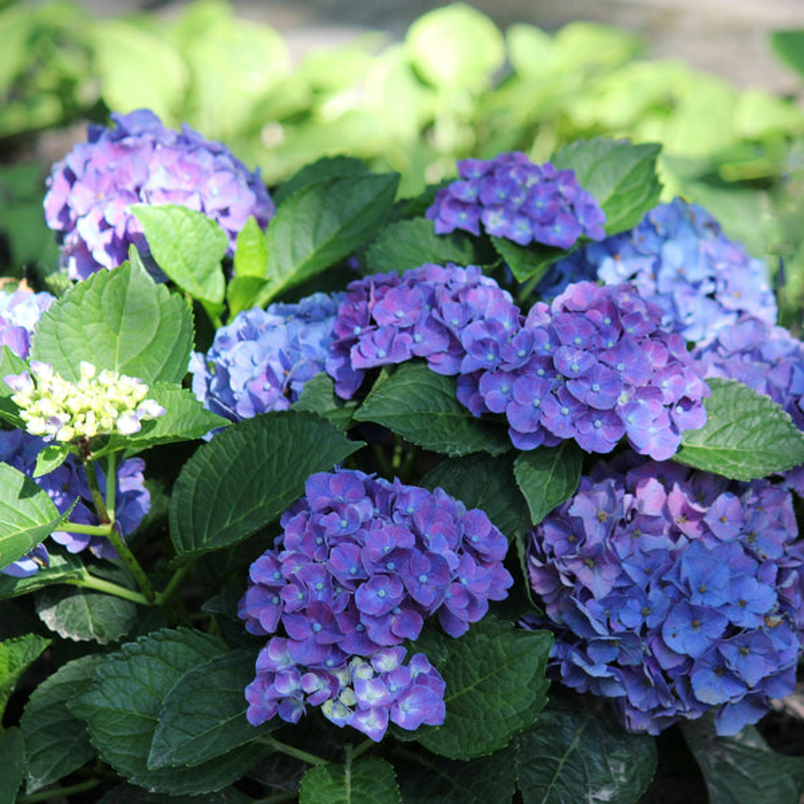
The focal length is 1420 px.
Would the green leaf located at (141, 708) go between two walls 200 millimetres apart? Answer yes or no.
Yes
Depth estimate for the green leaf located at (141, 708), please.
750 millimetres
